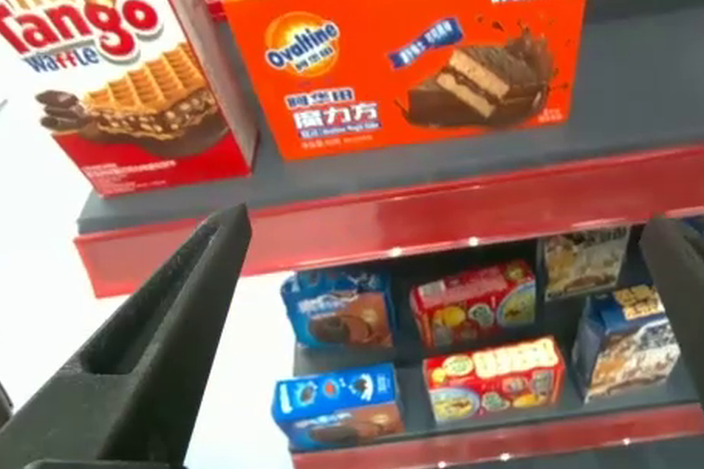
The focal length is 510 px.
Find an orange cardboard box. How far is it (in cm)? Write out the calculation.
Pixel: (399, 56)
Opposite edges: (246, 65), (574, 65)
Size in pixels = 574 − 246 = 328 px
True size ≈ 16.5 cm
Depth = focal length × true size / size in pixels = 510 × 16.5 / 328 = 25.7 cm
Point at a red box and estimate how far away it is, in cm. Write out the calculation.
Pixel: (495, 379)
Opposite edges: (428, 392), (564, 367)
Size in pixels = √((564 − 428)² + (392 − 367)²) = 138 px
True size ≈ 14.5 cm
Depth = focal length × true size / size in pixels = 510 × 14.5 / 138 = 53.6 cm
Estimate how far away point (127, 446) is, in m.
0.074
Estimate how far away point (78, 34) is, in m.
0.216
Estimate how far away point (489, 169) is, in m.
0.275
